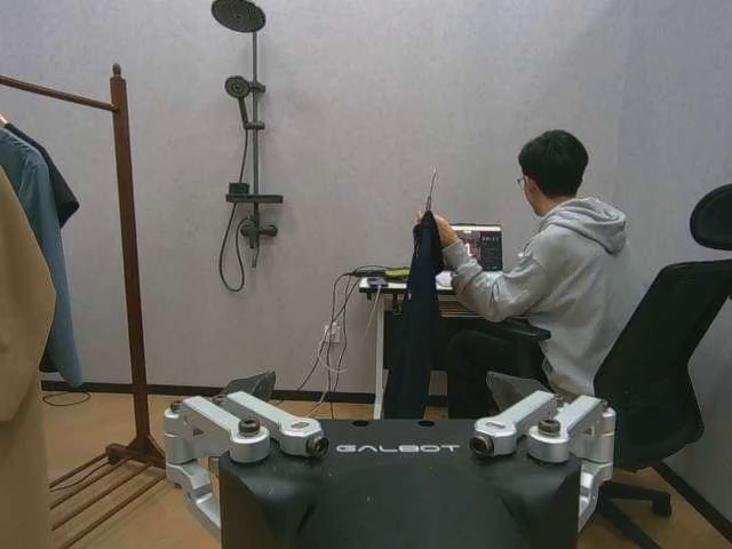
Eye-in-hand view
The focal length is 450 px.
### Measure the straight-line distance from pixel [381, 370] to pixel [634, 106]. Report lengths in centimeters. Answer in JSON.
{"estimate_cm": 171.3}

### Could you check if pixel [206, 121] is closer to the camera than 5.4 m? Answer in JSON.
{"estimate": true}

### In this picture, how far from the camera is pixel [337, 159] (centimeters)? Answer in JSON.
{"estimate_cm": 230.0}

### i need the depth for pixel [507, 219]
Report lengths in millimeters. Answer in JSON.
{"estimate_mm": 2292}

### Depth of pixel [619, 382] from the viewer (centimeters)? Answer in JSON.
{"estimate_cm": 112.7}

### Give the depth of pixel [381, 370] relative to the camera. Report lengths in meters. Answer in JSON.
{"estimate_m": 2.141}

